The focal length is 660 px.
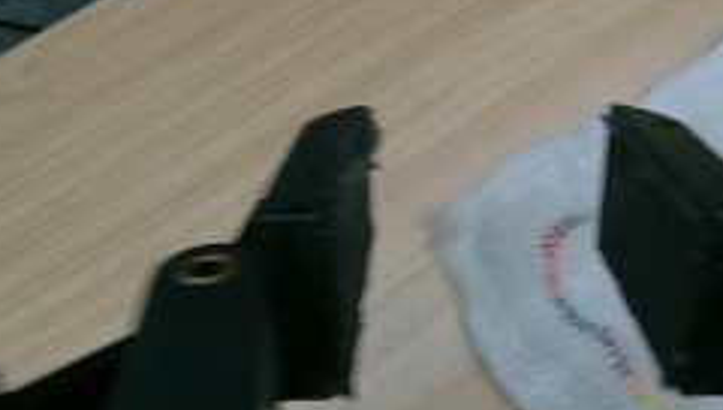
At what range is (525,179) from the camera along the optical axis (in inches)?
7.43

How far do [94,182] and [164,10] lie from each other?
75 millimetres

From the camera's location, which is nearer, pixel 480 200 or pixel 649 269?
pixel 649 269

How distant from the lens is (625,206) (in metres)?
0.094

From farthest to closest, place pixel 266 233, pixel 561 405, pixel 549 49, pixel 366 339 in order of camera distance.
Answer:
pixel 549 49, pixel 366 339, pixel 561 405, pixel 266 233

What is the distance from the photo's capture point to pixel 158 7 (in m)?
0.262

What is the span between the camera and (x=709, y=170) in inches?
3.14

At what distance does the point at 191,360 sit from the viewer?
6.4 cm

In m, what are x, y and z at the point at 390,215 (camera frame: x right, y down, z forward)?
(0.009, 0.003, 0.195)

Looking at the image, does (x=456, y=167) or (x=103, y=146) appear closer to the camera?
(x=456, y=167)

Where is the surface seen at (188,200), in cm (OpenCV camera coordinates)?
(-5.4, -0.2, 21.7)

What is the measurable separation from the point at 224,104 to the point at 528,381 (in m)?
0.137

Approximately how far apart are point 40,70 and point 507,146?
7.12 inches

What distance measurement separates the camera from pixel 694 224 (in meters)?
0.073

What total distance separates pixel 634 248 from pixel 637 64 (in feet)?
0.411

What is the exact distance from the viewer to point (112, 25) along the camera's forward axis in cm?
26.4

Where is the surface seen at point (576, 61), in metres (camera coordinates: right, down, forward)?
(0.069, -0.046, 0.202)

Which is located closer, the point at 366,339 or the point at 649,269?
the point at 649,269

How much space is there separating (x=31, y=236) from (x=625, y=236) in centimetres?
19.6

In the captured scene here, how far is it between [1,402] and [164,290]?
0.018 meters

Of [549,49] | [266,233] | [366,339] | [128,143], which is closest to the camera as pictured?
[266,233]

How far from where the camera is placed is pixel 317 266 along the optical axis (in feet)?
0.263

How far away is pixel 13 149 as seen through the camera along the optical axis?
0.246 m
